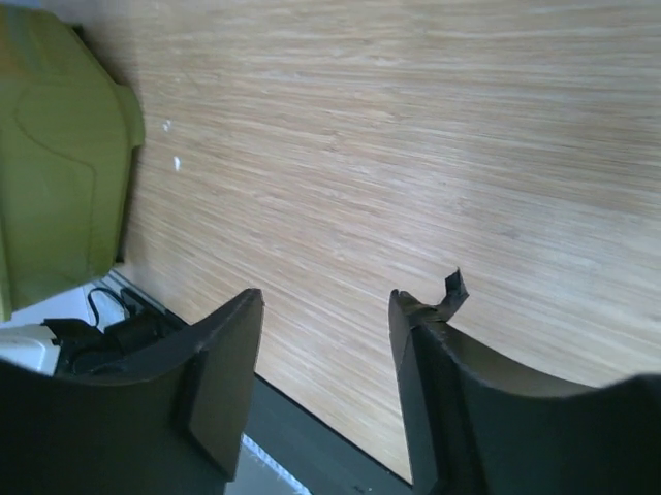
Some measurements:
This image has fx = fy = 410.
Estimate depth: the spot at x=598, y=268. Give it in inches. Around 8 in.
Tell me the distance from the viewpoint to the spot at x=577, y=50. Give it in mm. It's about 191 mm away.
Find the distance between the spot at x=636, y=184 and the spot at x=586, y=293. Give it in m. They're about 0.06 m apart.
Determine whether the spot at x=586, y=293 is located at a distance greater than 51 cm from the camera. No.
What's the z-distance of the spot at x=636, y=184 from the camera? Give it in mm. About 191 mm from the camera.
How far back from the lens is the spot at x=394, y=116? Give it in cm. The spot at x=394, y=116 sits about 26 cm away.
